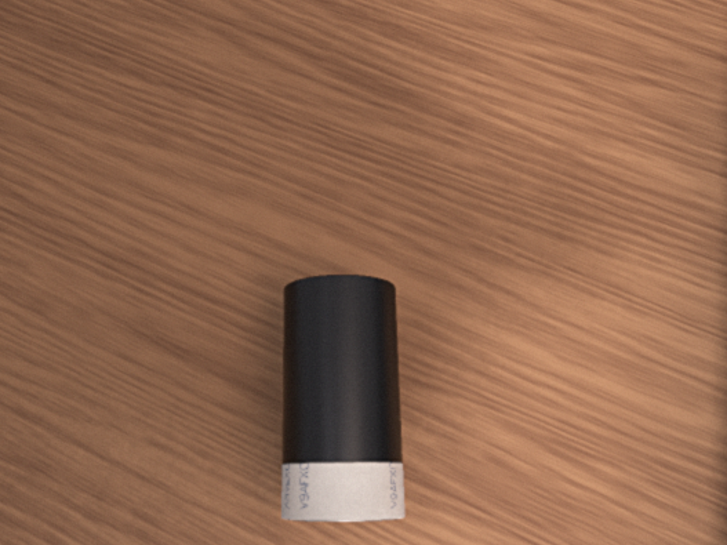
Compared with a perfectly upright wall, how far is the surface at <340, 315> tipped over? 85°
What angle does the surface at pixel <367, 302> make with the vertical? 58°
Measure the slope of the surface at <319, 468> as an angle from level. 17°
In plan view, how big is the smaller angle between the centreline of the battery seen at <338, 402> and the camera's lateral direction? 89°
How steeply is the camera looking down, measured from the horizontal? 75°
